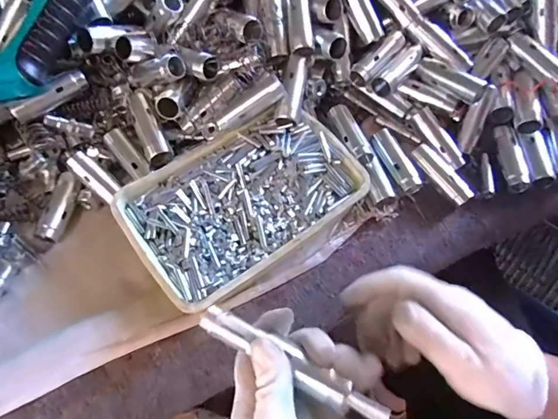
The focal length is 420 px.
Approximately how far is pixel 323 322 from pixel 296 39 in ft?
0.878

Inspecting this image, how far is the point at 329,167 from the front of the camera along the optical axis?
0.390 meters

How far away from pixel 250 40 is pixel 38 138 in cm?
22.5

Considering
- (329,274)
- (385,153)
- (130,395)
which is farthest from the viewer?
(385,153)

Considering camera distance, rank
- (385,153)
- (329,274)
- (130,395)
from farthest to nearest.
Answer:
(385,153), (329,274), (130,395)

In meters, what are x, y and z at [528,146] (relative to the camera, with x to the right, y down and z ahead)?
(0.253, -0.064, 0.421)

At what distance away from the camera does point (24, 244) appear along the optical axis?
38.2 cm

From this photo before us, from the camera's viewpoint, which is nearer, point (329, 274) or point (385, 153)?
point (329, 274)

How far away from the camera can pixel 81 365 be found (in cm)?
32.7

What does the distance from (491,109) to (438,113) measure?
51 mm

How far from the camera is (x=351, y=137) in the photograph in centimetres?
40.0

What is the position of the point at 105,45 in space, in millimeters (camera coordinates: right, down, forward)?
(-165, -156, 394)

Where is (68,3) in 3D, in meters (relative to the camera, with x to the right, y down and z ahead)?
(-0.184, -0.179, 0.362)

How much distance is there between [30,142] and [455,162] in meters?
0.412

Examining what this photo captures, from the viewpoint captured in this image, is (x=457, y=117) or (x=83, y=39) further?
(x=457, y=117)

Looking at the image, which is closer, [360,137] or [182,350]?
[182,350]

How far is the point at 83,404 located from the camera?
1.051 ft

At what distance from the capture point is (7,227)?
38.4 cm

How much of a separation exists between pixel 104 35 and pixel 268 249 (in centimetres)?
25.3

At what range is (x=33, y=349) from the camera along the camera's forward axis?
0.333 meters

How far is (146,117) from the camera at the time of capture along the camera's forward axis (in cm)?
39.1

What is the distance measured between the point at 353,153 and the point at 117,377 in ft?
0.918

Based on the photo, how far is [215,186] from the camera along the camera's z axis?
1.257 feet
